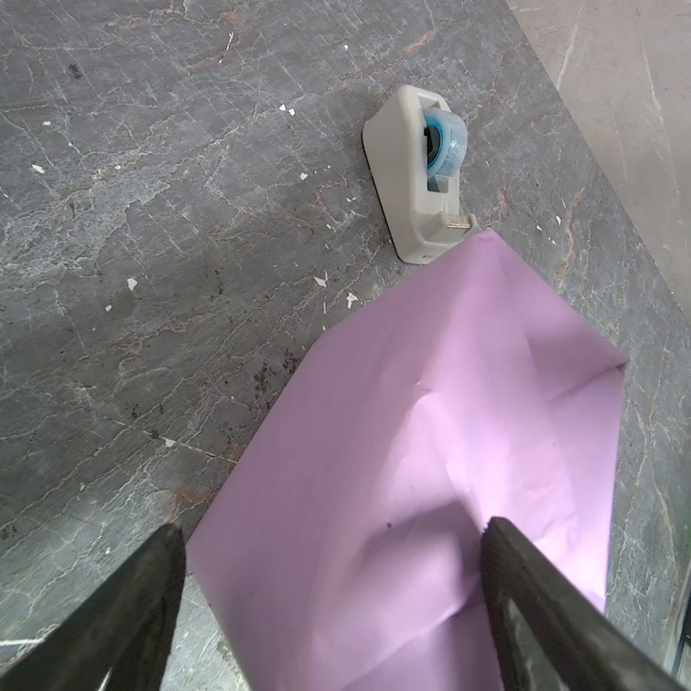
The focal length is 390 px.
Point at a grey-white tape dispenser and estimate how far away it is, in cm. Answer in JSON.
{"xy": [418, 179], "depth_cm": 27.9}
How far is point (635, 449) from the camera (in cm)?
37.8
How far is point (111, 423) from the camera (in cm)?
17.7
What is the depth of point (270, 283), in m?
0.237
